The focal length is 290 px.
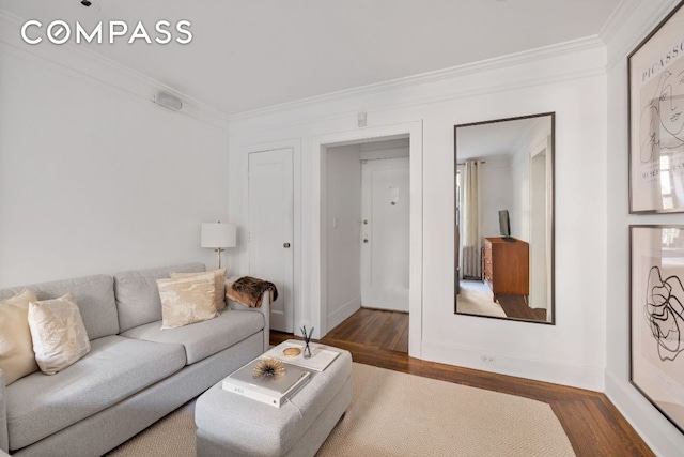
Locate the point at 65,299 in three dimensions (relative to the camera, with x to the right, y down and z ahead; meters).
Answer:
(-1.76, 0.45, 1.82)

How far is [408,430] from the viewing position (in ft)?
5.70

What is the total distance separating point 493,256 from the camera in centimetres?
254

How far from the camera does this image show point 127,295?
7.52ft

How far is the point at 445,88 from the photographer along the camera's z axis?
102 inches

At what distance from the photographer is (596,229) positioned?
2166 millimetres

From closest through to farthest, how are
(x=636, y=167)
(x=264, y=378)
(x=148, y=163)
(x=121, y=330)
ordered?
(x=264, y=378), (x=636, y=167), (x=121, y=330), (x=148, y=163)

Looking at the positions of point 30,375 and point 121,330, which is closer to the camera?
point 30,375

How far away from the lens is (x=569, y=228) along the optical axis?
2234 millimetres

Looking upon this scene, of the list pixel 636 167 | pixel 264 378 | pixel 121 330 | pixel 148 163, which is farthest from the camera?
pixel 148 163

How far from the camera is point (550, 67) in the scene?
227 centimetres

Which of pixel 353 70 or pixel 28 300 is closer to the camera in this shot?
pixel 28 300

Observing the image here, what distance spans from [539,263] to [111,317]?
3.36 m

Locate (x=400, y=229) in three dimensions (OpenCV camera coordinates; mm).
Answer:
(832, 15, 4090)

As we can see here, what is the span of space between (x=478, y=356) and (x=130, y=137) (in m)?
3.65

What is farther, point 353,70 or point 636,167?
point 353,70

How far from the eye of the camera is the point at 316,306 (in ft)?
10.4

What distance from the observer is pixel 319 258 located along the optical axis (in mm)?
3152

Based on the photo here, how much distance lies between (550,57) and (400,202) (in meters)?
2.24

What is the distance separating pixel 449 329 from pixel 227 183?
3.03 meters

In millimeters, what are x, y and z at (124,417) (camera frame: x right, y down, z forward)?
(-1201, 1045, 1581)

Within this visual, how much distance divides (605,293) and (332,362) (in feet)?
6.89

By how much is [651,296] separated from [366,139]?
94.4 inches
